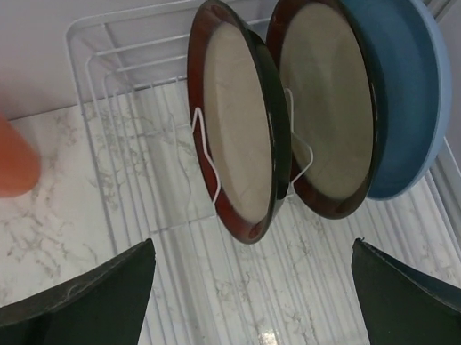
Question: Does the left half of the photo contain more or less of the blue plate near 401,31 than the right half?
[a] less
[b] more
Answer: [a]

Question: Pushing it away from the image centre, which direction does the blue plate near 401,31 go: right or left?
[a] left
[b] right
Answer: [b]

